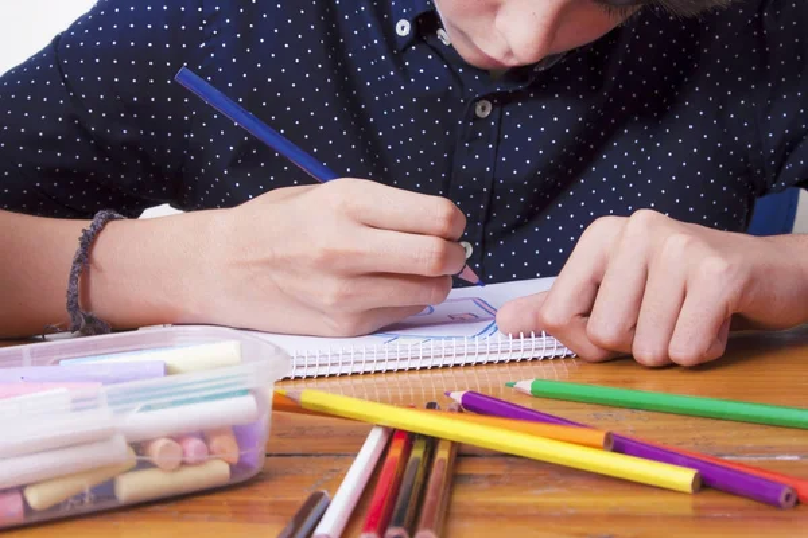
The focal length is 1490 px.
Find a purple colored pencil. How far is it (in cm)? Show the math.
Position in the image: (645, 451)
Edge pixels: (449, 394), (796, 499)
Size in pixels = √((796 − 449)² + (499 − 394)²) = 363 px
Real size ≈ 12.5 cm
Distance from the camera = focal length × real size / size in pixels = 1490 × 12.5 / 363 = 51.3 cm
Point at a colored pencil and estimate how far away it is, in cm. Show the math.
Position in the image: (505, 439)
Edge pixels: (287, 394), (699, 483)
Size in pixels = √((699 − 287)² + (483 − 394)²) = 422 px
Real size ≈ 15.0 cm
Distance from the camera = focal length × real size / size in pixels = 1490 × 15.0 / 422 = 53.0 cm
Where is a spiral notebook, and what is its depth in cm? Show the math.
Position in the image: (427, 338)
Edge pixels: (292, 359), (554, 338)
Size in pixels = √((554 − 292)² + (359 − 338)²) = 263 px
Real size ≈ 12.4 cm
Distance from the camera = focal length × real size / size in pixels = 1490 × 12.4 / 263 = 70.3 cm
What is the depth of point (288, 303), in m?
0.761
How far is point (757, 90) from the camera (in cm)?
95.7
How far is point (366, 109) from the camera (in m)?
0.963
